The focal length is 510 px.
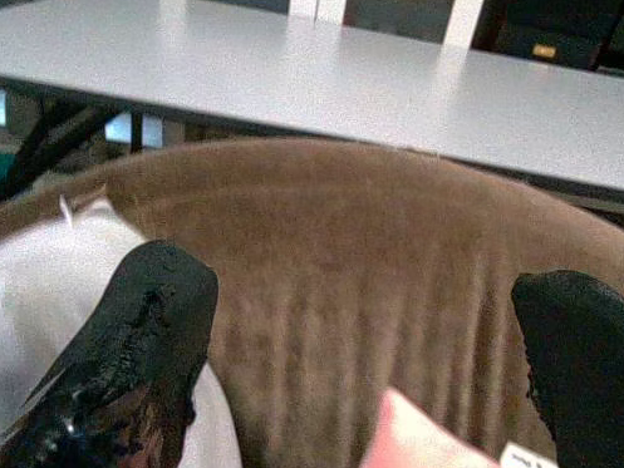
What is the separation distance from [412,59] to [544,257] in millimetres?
636

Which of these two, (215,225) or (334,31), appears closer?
(215,225)

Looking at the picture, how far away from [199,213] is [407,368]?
21.4 cm

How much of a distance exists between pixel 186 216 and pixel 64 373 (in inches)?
14.63

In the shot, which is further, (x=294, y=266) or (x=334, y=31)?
(x=334, y=31)

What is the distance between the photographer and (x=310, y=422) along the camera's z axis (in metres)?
0.406

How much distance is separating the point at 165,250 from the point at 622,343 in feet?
0.241

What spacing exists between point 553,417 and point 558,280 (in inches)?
0.95

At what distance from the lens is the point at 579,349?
0.078m

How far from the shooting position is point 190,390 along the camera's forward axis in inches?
3.23

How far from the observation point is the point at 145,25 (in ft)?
2.931

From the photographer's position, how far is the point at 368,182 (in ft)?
1.454

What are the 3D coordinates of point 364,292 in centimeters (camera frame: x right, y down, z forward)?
(4.5, 5.1, 43.6)

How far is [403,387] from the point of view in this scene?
16.12 inches

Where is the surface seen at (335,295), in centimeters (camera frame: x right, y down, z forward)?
(2.1, 5.3, 43.5)

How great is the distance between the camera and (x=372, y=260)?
0.440 metres

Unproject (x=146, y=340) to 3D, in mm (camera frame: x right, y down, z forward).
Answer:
(-22, 14, 67)

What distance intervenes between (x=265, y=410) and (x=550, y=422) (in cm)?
34.8

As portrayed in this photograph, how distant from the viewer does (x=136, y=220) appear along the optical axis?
16.10 inches

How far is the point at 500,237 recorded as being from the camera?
0.429m
